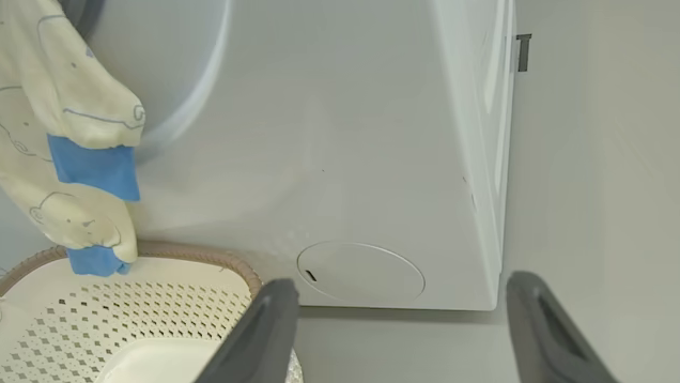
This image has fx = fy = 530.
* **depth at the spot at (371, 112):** 309 mm
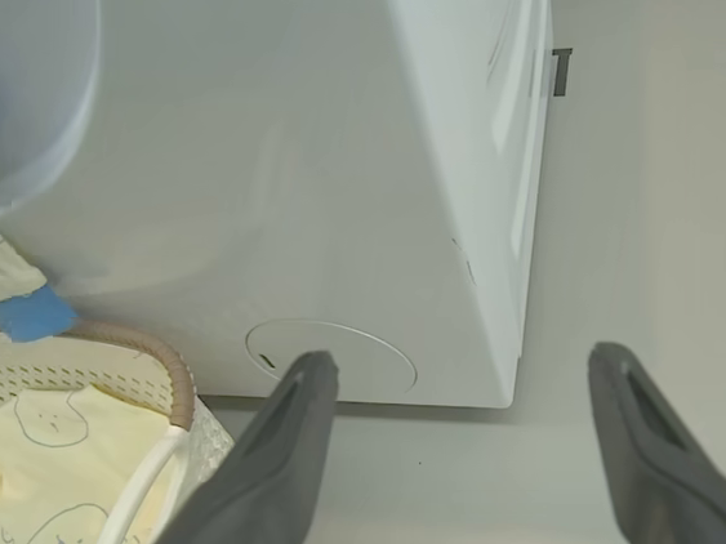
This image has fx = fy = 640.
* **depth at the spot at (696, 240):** 505 mm
